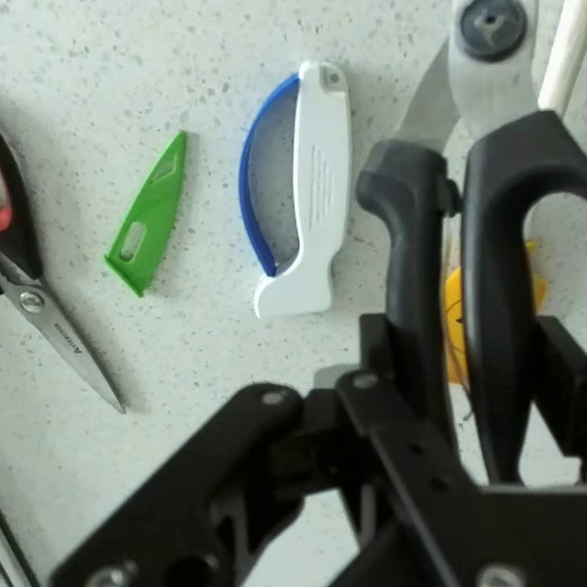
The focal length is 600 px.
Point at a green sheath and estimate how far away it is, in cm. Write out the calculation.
Position in the image: (148, 220)
Opposite edges: (134, 200), (175, 221)
Apparent size = sqrt((175 - 134)^2 + (221 - 200)^2) = 46 px
Actual size: about 2.5 cm
Distance = focal length * actual size / apparent size = 600 * 2.5 / 46 = 32.6 cm
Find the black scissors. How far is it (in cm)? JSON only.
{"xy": [501, 237], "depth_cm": 15.0}
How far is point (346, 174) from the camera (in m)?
0.313
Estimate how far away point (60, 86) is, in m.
0.308
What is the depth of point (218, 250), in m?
0.350
